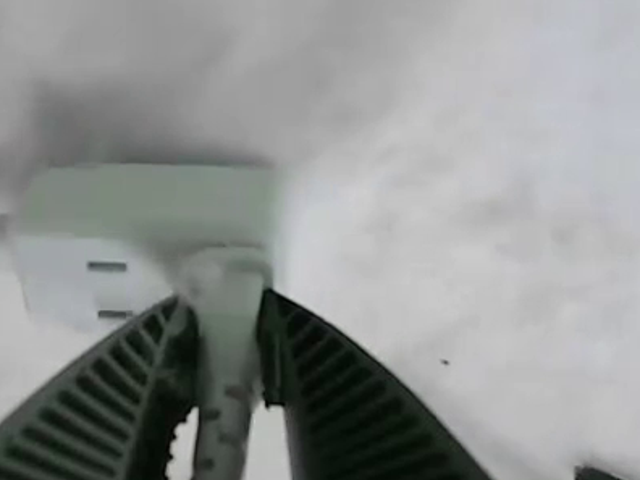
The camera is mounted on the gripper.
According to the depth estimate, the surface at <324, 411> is 10.2 centimeters from the camera.
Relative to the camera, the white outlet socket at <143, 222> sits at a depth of 12.9 centimeters.
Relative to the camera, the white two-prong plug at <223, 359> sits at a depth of 11.3 centimeters.
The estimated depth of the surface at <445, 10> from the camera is 10.9 centimeters.
